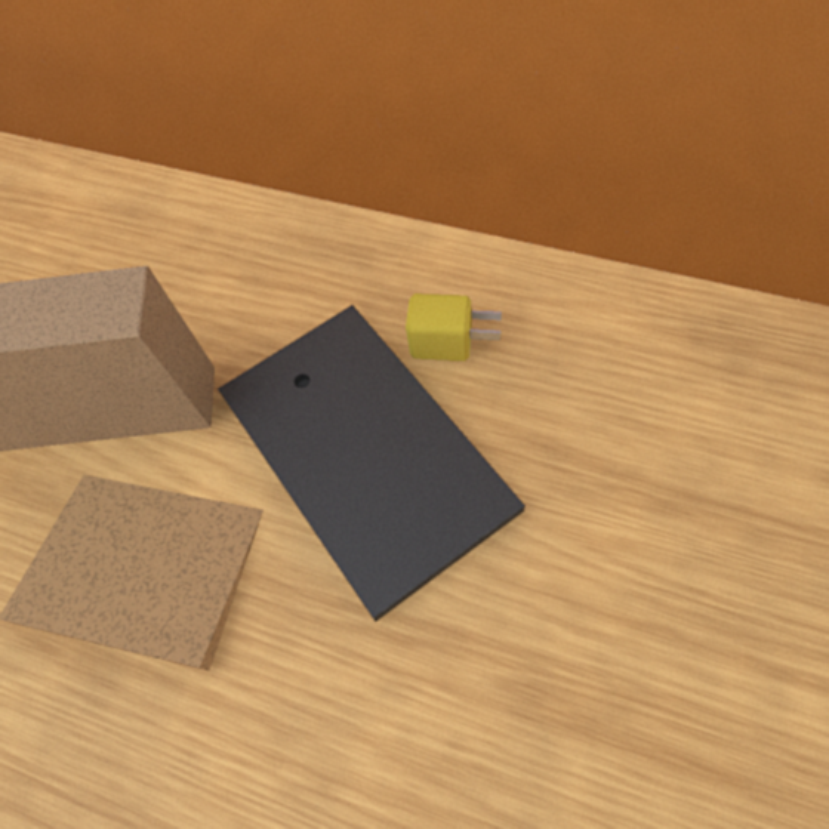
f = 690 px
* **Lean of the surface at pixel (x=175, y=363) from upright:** 0 degrees
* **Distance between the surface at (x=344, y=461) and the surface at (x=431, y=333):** 3.3 in
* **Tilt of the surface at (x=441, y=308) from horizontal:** 0 degrees
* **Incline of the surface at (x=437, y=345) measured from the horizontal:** 90 degrees
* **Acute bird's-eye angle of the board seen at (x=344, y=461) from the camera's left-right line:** 54 degrees
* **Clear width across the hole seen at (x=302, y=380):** 0.4 in
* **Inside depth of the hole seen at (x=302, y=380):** 0.3 in
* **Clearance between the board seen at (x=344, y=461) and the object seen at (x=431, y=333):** 0.3 in
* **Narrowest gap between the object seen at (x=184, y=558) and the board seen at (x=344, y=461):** 0.6 in
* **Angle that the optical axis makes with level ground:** 62 degrees
